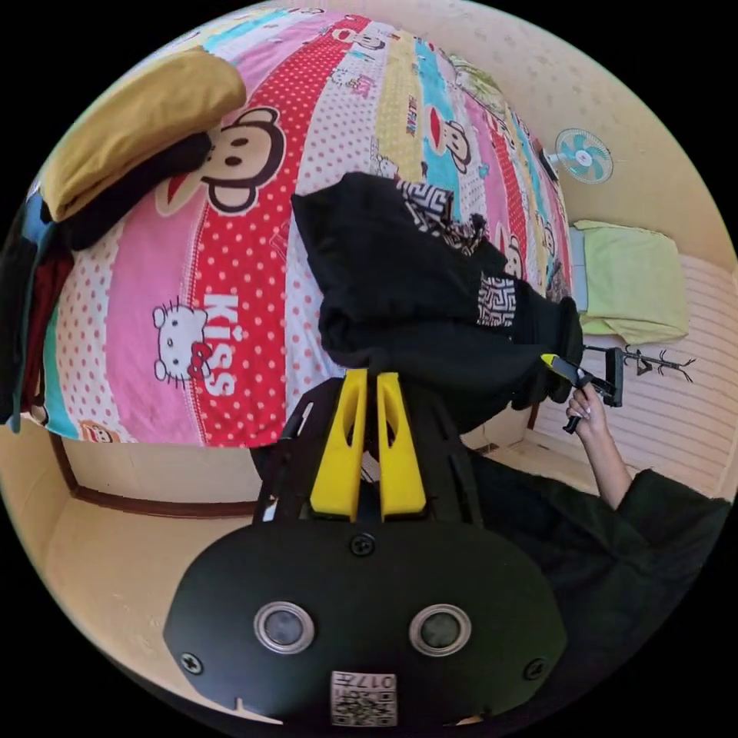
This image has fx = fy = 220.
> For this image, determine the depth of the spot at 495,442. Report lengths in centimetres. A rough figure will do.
194 centimetres
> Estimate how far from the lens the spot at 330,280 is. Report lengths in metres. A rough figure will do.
0.27 metres
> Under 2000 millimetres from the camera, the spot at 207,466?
Yes
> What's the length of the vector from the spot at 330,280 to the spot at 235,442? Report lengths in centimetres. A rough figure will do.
28 centimetres
